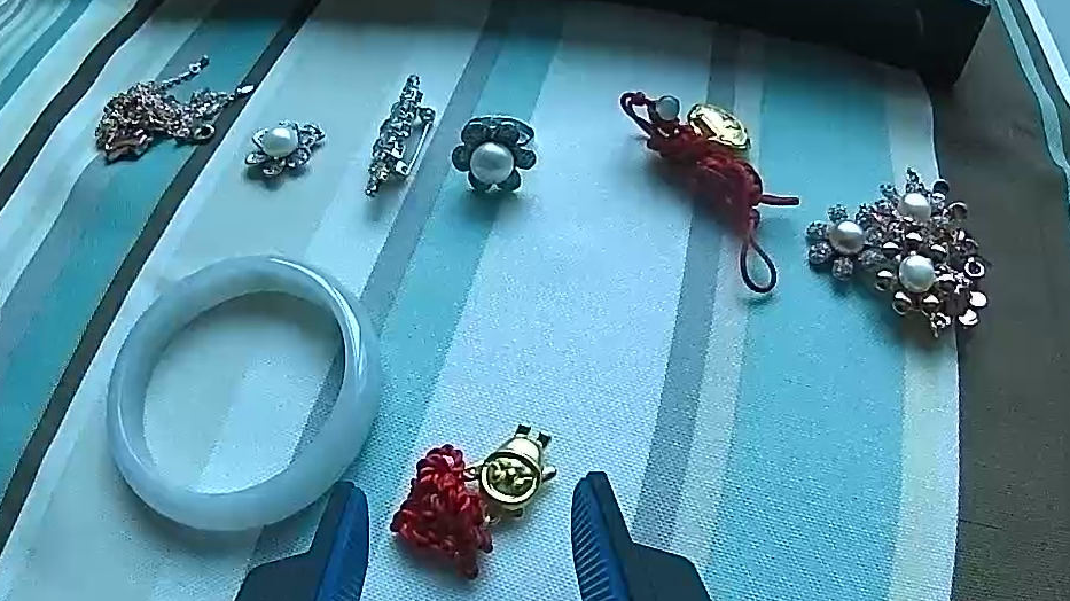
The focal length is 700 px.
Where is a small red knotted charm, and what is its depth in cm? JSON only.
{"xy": [439, 518], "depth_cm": 13.5}
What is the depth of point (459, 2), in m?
0.229
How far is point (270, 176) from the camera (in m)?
0.196
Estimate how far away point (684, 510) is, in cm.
13.7
